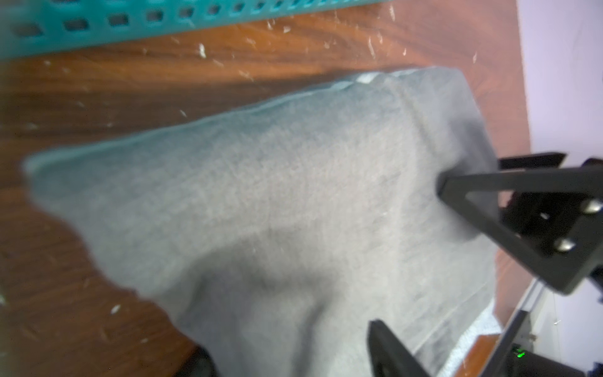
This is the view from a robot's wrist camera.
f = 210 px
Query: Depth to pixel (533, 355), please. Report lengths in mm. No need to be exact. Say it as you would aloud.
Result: two hundred sixty-three millimetres
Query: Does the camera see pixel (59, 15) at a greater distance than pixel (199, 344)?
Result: nope
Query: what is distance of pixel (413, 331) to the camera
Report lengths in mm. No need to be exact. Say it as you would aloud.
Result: one hundred forty-seven millimetres
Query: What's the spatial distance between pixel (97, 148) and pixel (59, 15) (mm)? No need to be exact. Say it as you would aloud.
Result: thirty-six millimetres
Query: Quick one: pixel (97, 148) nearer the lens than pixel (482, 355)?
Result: yep
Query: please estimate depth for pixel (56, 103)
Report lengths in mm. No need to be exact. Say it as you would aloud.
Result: seventy-one millimetres
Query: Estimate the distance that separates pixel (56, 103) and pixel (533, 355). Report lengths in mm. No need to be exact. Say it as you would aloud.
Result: four hundred seventy-four millimetres
